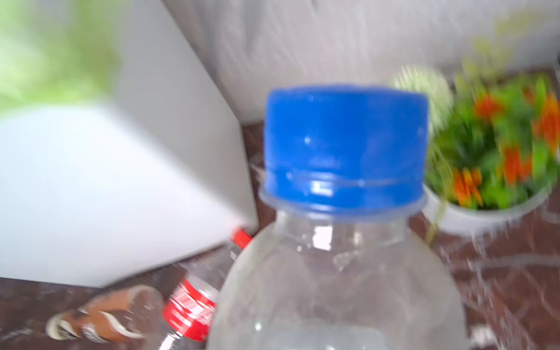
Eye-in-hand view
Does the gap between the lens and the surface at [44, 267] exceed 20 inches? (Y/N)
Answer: N.
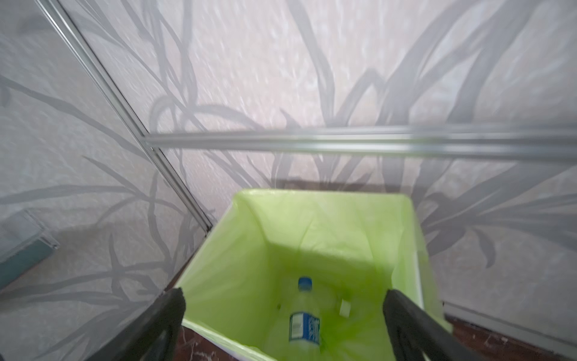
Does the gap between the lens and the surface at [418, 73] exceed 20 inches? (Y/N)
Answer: N.
